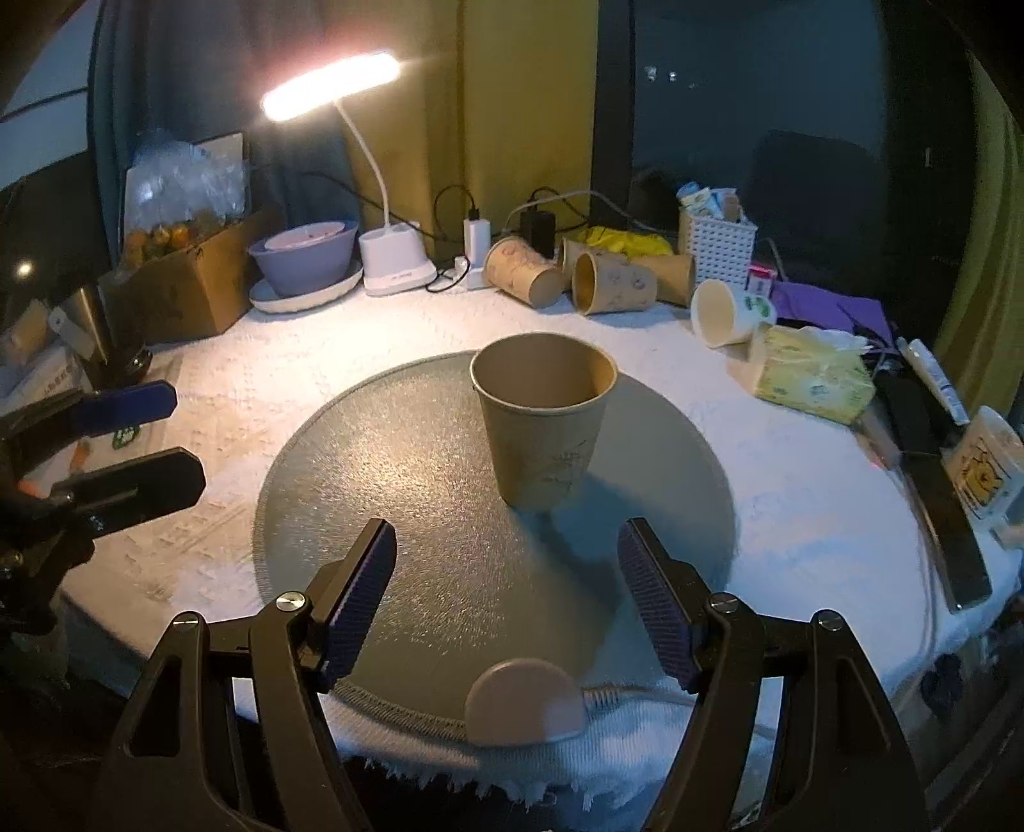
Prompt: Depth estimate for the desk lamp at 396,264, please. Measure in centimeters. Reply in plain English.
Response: The range from the camera to the desk lamp at 396,264 is 51.0 cm.

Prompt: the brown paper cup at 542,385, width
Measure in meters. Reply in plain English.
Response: The estimated width of the brown paper cup at 542,385 is 0.057 m.

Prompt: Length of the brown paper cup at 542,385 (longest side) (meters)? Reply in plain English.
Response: The maximum extent of the brown paper cup at 542,385 is roughly 0.086 m.

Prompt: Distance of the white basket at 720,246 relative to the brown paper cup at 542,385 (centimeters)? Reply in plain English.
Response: A straight line from the brown paper cup at 542,385 to the white basket at 720,246 would be 38.8 cm long.

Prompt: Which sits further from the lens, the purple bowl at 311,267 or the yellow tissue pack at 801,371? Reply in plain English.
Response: Between the yellow tissue pack at 801,371 and the purple bowl at 311,267, the one lying at greater depth is the purple bowl.

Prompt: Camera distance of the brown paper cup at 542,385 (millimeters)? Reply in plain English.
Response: Along the camera's viewing axis, the brown paper cup at 542,385 is 222 mm out.

